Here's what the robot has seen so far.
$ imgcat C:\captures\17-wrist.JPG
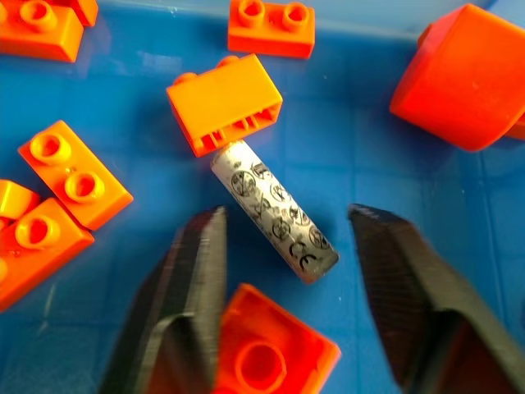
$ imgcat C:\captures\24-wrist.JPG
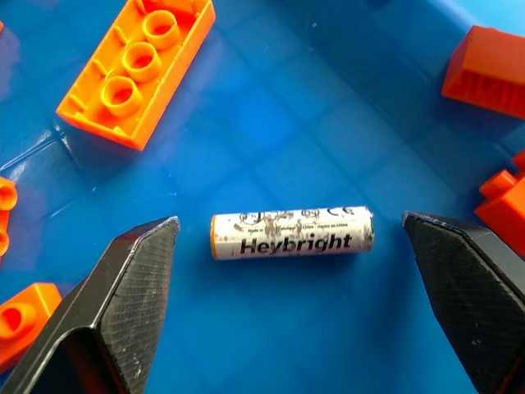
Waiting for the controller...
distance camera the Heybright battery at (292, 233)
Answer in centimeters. roughly 9.0 centimetres
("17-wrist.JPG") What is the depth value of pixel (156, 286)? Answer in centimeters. roughly 6.9 centimetres
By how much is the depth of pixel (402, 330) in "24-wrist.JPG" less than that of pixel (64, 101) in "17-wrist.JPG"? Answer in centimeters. 2.7 centimetres
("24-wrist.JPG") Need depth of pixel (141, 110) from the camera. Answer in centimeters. roughly 10.9 centimetres
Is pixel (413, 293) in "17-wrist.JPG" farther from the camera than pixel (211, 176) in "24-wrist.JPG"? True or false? false
